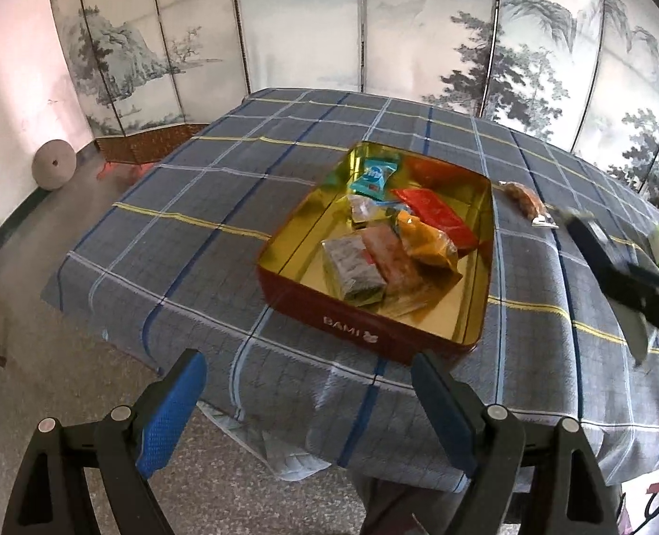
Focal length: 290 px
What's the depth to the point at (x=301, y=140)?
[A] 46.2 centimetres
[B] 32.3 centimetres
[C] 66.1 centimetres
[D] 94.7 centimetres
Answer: A
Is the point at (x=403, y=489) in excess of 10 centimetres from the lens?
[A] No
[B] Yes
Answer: B
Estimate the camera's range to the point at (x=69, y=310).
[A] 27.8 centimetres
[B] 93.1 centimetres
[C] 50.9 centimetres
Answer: A
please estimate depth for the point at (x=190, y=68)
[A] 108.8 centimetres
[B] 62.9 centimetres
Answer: A
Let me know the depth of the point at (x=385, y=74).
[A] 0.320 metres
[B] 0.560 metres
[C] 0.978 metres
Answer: C
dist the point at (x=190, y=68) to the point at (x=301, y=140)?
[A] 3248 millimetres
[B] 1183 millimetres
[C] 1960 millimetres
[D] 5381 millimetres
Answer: B
